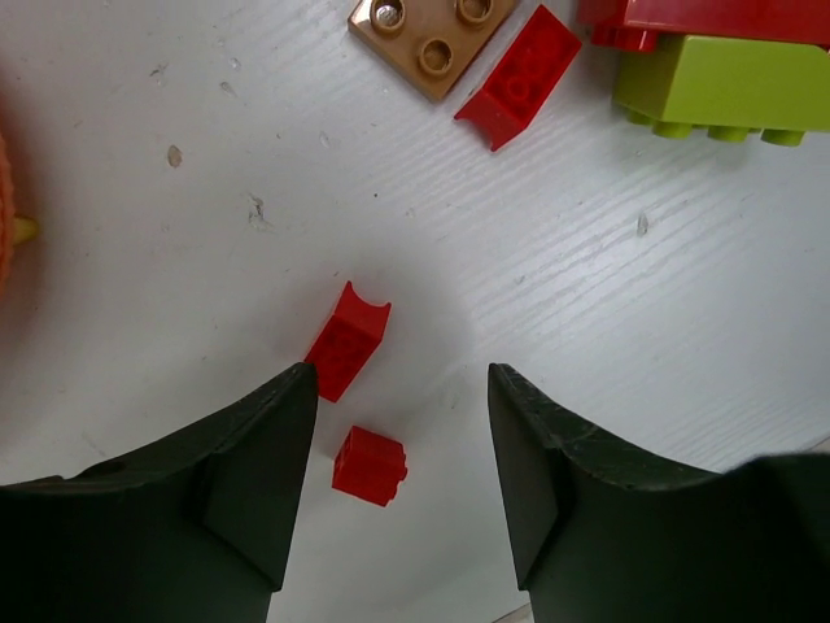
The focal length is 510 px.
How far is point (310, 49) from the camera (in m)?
0.139
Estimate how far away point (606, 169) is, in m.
0.156
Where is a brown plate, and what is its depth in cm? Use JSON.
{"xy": [431, 39], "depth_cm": 12.9}
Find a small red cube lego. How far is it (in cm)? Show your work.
Position in the image: (370, 465)
Opposite edges: (359, 497), (382, 437)
Apparent size = sqrt((382 - 359)^2 + (497 - 437)^2) = 64 px
True size: about 2.1 cm
Depth = focal length * true size / apparent size = 510 * 2.1 / 64 = 16.7 cm
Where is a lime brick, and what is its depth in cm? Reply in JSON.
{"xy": [726, 85], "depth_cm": 12.1}
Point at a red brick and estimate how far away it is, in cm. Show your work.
Position in the image: (519, 95)
Opposite edges: (481, 134), (564, 26)
Apparent size = sqrt((564 - 481)^2 + (134 - 26)^2) = 136 px
True size: about 3.5 cm
Depth = focal length * true size / apparent size = 510 * 3.5 / 136 = 13.1 cm
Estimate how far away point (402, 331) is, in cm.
16.6
